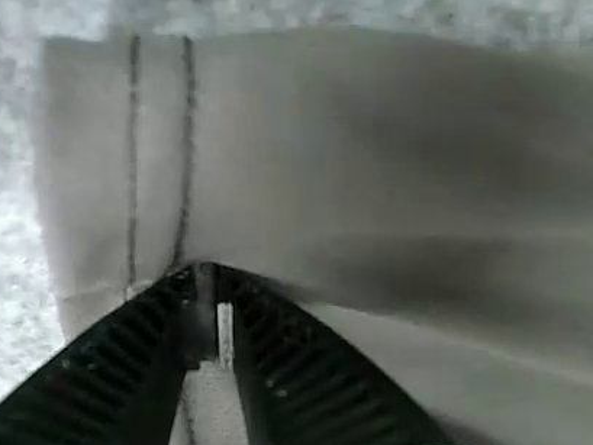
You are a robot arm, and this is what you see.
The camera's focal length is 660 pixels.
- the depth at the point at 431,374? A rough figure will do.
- 139 mm
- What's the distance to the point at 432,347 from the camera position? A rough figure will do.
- 136 mm
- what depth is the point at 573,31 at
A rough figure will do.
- 105 mm
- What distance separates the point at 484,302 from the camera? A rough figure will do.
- 132 mm
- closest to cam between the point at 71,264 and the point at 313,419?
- the point at 313,419
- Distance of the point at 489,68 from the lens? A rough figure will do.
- 108 mm
